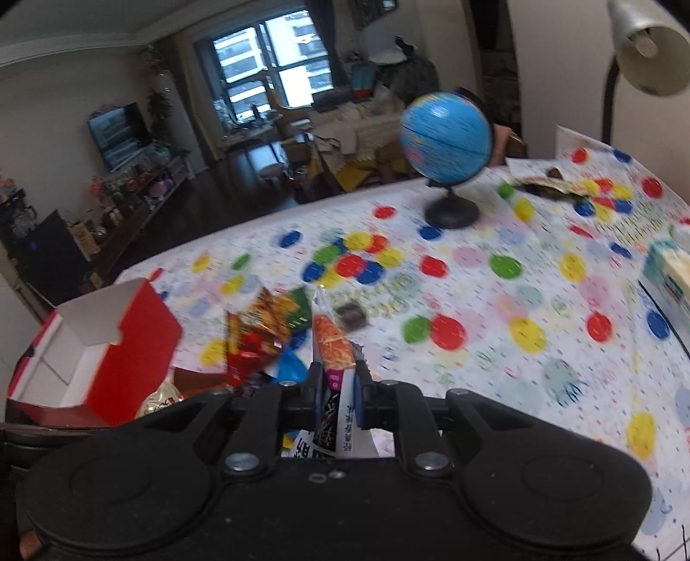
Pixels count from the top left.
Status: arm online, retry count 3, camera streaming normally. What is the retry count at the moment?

The retry count is 3.

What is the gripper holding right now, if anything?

It is holding a slim packaged item in a plastic wrapper with an orange top and dark lettering lower down.

What depth would a depth sensor at the camera report for the point at <356, 66>? Report lengths in feet. A rough figure will do. Format: JSON

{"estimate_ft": 11}

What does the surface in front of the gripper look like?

It is a table with a white covering printed with colourful balloon-like spots.

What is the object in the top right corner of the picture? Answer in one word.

Lamp

